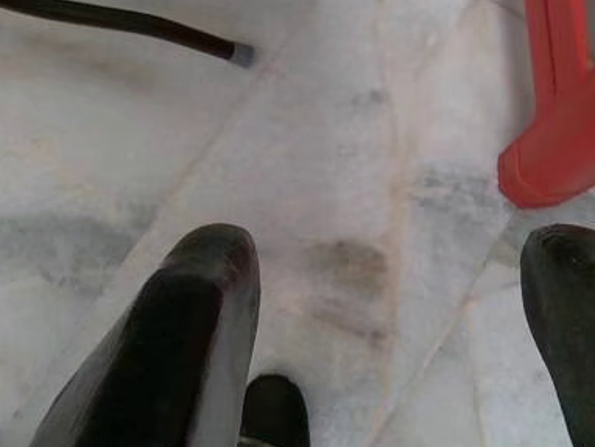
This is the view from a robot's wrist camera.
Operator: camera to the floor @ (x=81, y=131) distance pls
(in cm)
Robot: 70.2 centimeters.
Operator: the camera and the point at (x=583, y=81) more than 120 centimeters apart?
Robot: No.
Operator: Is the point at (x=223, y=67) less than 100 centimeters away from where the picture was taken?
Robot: Yes.
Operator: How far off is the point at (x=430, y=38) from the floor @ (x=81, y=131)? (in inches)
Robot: 16.1 inches.
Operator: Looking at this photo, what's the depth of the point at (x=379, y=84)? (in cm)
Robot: 70.1 centimeters.
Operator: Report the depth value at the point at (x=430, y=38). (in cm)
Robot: 70.8 centimeters.
